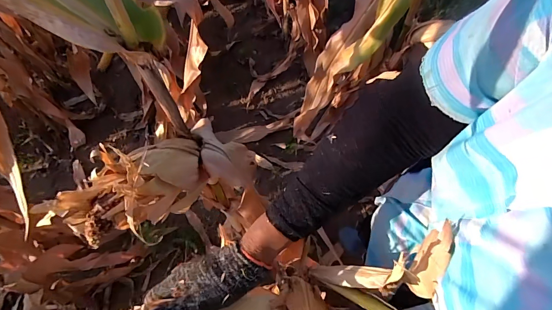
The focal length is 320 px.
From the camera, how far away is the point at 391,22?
2.891 feet

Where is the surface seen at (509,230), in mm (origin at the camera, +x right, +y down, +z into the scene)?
(167, 54, 230)

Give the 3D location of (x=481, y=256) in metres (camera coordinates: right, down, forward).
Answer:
(0.159, 0.078, 0.248)

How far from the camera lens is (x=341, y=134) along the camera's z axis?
1.052 feet

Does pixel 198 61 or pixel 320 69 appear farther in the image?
pixel 320 69

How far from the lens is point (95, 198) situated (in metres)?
0.345

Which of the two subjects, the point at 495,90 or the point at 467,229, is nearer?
the point at 495,90

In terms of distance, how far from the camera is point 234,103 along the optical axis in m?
1.704

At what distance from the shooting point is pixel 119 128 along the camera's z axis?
5.414ft

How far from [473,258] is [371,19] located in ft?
2.971

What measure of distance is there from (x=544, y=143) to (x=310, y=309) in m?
0.293

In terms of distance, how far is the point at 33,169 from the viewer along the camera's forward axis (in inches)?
62.96

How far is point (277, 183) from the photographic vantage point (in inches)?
57.25

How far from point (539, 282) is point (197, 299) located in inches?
10.90

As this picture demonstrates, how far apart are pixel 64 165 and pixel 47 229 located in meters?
0.611

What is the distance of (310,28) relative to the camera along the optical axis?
1.448 metres

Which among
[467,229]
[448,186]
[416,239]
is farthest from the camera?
[416,239]

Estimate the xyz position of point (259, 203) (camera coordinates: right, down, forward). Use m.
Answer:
(-0.034, 0.099, 0.658)

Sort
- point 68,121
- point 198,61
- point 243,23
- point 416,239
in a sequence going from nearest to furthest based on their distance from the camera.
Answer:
point 416,239 < point 198,61 < point 68,121 < point 243,23

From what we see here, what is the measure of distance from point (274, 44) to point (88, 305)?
1.547 metres

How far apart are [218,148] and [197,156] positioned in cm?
3.8

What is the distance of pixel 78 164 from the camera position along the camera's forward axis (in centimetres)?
157.4

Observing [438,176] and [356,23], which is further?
[356,23]
